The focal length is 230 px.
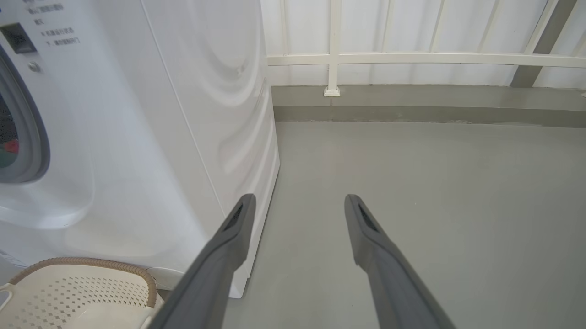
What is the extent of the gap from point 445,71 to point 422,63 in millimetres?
128

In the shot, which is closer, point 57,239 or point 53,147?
point 53,147

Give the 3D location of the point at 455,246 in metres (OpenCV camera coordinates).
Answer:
(0.400, 0.159, 0.539)

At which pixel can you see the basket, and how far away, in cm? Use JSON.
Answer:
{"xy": [91, 264], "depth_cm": 39.4}

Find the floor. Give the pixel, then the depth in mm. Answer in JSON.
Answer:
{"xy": [435, 205], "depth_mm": 645}

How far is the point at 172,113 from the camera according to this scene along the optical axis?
224mm

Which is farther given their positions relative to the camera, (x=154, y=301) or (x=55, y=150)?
(x=154, y=301)

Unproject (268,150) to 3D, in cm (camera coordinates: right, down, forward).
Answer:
(-6.7, -9.1, 63.9)

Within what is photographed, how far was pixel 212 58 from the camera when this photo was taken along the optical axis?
0.294 metres

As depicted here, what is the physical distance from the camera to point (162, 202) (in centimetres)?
26.0

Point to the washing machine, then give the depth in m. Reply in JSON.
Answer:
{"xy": [137, 137], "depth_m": 0.201}

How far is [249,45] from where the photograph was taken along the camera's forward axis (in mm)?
436

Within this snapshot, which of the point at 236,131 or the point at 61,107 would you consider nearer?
the point at 61,107

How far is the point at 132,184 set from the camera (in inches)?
9.69

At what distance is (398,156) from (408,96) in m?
0.403

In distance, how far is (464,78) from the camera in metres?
1.110

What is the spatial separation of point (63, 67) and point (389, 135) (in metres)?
0.982

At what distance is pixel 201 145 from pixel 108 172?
101 mm

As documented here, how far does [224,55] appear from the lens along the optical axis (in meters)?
0.330

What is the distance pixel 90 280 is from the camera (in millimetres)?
428

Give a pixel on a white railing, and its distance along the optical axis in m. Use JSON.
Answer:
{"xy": [334, 55], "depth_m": 1.017}
